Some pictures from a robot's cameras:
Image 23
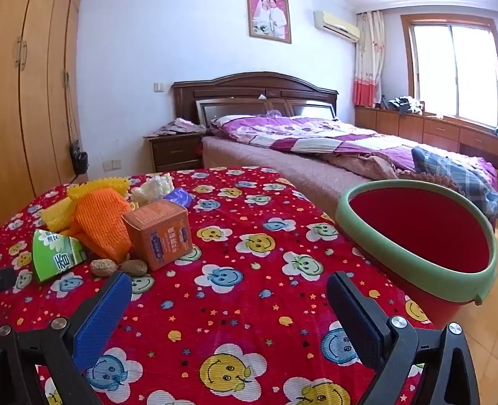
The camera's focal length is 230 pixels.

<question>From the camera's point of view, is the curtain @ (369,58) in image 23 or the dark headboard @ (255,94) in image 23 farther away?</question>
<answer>the curtain</answer>
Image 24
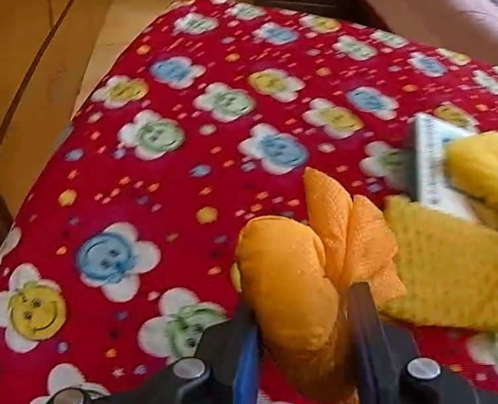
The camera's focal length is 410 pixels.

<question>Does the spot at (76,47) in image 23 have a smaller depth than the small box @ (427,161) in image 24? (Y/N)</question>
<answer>N</answer>
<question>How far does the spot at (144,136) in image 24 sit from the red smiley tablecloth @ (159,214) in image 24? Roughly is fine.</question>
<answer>approx. 2 inches</answer>
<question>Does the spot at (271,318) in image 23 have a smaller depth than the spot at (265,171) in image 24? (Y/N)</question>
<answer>Y</answer>
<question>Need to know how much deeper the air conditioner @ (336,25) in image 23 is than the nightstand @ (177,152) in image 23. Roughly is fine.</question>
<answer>approx. 20 inches</answer>
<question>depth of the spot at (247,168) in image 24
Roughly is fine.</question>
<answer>approx. 9 inches</answer>
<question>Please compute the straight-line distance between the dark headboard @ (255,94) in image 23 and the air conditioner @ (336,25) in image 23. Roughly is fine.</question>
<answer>approx. 65 inches</answer>
